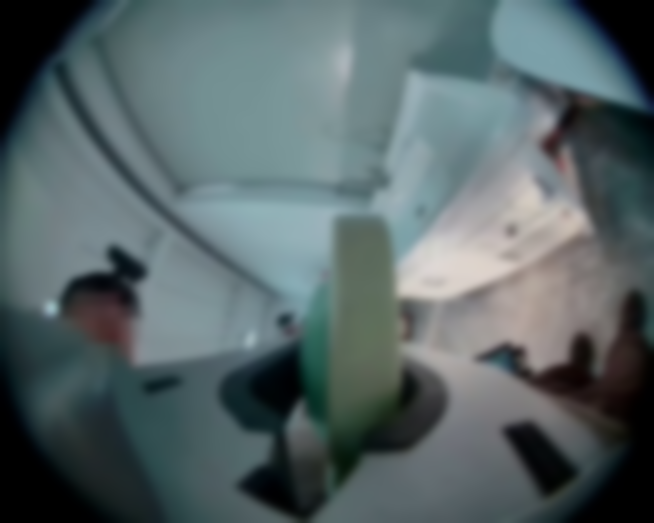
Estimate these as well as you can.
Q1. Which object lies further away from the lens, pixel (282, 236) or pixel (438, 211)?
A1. Pixel (282, 236).

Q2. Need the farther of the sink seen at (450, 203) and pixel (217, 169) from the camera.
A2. Pixel (217, 169).

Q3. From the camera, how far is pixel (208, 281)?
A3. 2.099 m.

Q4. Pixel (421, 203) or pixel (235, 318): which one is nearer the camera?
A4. Pixel (421, 203).

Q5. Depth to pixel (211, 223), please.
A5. 1.313 m.

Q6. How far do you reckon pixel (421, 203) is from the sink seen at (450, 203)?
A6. 0.438 m.

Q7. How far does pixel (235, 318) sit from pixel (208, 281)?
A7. 1.093 m.

